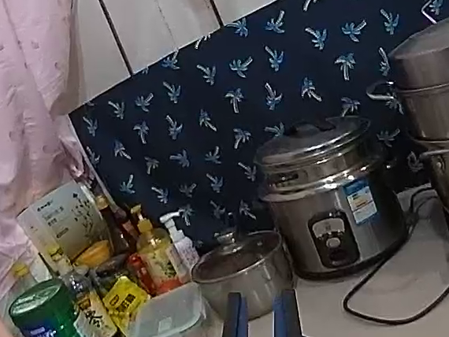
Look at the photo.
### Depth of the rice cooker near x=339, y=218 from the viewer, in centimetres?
84.0 centimetres.

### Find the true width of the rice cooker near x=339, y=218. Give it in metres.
0.219 metres.

